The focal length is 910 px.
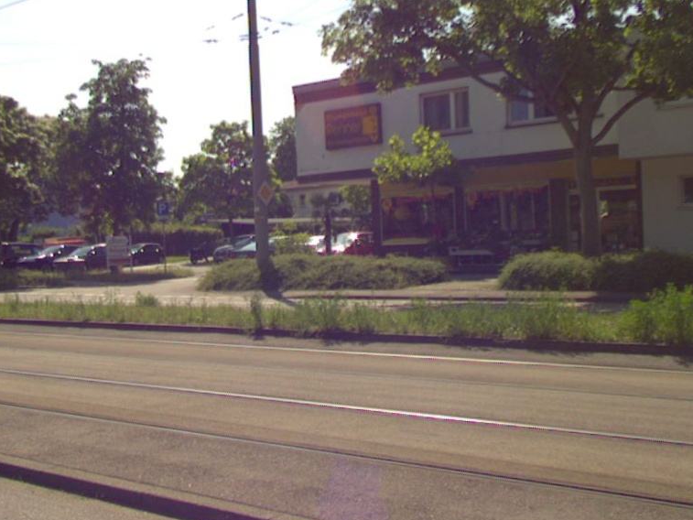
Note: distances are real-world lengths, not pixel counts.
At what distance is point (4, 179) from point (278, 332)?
2826cm

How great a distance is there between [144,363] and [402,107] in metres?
22.3

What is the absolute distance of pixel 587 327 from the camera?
11223mm

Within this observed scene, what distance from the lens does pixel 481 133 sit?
30664mm

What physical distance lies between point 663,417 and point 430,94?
25327 mm

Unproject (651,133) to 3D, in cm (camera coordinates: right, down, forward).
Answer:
(866, -356, 2765)

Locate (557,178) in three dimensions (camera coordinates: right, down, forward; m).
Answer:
(6.90, -2.64, 31.46)

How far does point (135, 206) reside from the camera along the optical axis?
40645 millimetres

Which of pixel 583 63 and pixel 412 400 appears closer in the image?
pixel 412 400

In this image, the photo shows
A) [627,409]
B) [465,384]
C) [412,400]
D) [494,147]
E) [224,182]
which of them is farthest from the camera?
[224,182]

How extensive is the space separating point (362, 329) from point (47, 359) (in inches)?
173

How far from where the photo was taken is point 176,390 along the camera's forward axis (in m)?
9.35

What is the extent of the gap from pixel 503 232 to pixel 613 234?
12.1 ft

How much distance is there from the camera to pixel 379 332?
41.5 feet

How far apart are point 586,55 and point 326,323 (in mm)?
11760

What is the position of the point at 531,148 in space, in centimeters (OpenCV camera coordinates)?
(574, -342, 2980)

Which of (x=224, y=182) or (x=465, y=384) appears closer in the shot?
(x=465, y=384)

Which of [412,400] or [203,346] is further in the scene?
[203,346]

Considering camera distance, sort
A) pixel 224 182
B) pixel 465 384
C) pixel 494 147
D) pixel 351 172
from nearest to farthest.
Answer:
pixel 465 384 < pixel 494 147 < pixel 351 172 < pixel 224 182

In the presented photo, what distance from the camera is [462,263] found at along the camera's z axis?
3350 centimetres

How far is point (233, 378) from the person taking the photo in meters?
9.86

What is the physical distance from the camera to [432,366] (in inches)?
412

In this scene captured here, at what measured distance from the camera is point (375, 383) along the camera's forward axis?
368 inches
